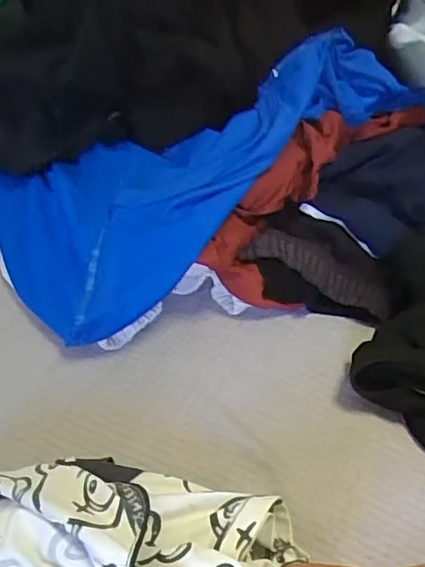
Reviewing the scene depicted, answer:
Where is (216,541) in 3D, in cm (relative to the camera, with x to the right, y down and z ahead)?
(0.2, 15.8, 31.9)

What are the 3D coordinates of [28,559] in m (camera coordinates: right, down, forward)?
(-0.104, 0.156, 0.295)

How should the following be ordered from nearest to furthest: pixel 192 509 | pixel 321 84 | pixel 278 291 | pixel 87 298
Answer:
pixel 192 509 < pixel 87 298 < pixel 278 291 < pixel 321 84

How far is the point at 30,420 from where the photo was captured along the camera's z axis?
0.42 metres

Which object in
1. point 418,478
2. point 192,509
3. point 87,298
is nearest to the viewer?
point 192,509

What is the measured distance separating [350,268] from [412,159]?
12.3 centimetres

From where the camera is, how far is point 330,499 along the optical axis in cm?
38.5

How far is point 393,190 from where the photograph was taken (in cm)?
53.7

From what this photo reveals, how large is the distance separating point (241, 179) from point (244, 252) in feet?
0.21

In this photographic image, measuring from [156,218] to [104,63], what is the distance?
0.16 metres

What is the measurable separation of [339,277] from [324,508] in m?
0.22

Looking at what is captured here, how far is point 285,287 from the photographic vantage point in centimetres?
50.4

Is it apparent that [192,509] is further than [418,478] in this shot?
No

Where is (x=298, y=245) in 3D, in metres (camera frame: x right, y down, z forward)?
(0.080, -0.034, 0.515)

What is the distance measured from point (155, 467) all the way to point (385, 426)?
18.9cm

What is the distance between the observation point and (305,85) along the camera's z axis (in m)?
0.55

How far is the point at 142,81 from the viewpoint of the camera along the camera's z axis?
527mm

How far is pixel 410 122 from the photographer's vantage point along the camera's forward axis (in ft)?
1.87

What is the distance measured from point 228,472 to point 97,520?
12.1 centimetres

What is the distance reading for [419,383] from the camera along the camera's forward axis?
16.46 inches

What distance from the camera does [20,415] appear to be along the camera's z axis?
0.43m

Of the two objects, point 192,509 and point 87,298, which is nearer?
point 192,509

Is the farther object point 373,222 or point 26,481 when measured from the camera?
point 373,222
